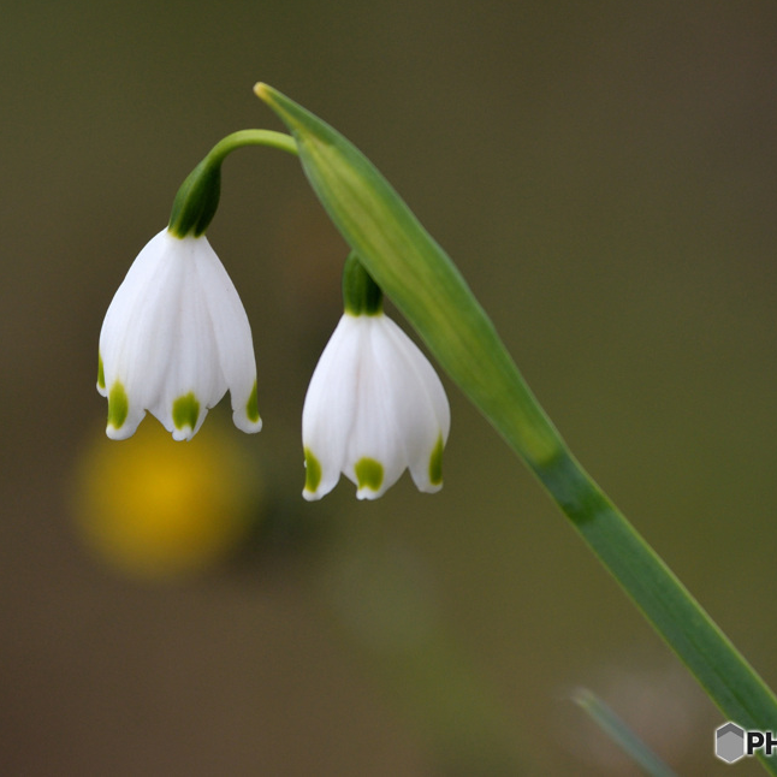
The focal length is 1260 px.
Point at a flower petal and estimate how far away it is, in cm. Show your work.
Pixel: (135, 336)
Endpoints: (117, 437), (159, 232)
Apparent size = √((159 - 117)² + (437 - 232)²) = 209 px
True size ≈ 1.8 cm
Distance = focal length × true size / apparent size = 1260 × 1.8 / 209 = 10.9 cm
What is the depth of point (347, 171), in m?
0.097
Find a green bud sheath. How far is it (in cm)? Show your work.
Pixel: (417, 279)
Endpoints: (262, 84), (551, 457)
Apparent size = √((551 - 262)² + (457 - 84)²) = 472 px
True size ≈ 3.6 cm
Distance = focal length × true size / apparent size = 1260 × 3.6 / 472 = 9.6 cm
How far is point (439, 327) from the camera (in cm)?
9.6
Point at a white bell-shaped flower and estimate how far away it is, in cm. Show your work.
Pixel: (373, 407)
Endpoints: (359, 264), (373, 498)
Apparent size = √((373 - 359)² + (498 - 264)²) = 234 px
True size ≈ 2.0 cm
Distance = focal length × true size / apparent size = 1260 × 2.0 / 234 = 10.8 cm
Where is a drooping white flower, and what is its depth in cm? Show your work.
Pixel: (177, 342)
Endpoints: (177, 238), (177, 439)
Apparent size = 439 - 238 = 201 px
True size ≈ 1.8 cm
Distance = focal length × true size / apparent size = 1260 × 1.8 / 201 = 11.3 cm
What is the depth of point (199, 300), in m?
0.110
